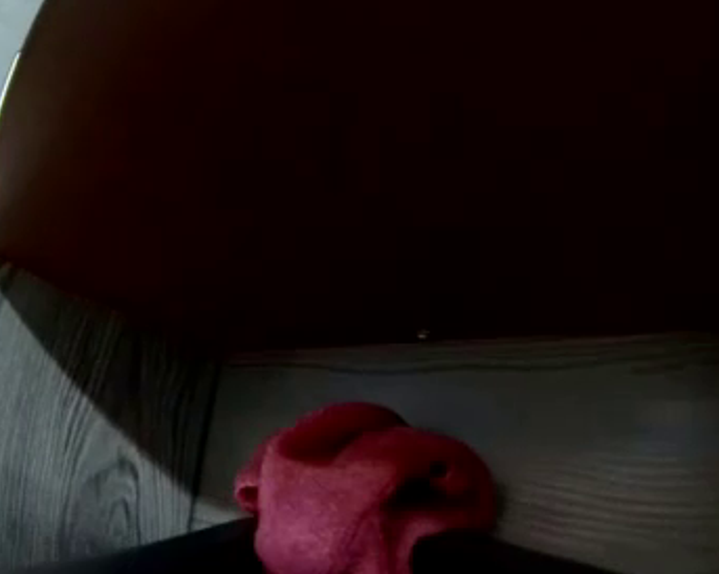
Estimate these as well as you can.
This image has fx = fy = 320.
* **the surface at (x=340, y=388) camera range:** 5.0 inches
* **depth of the bunched red cloth near (x=359, y=524):** 2.6 inches
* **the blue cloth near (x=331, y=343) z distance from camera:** no blue cloth visible
* **the surface at (x=61, y=376) depth value:** 3.7 inches
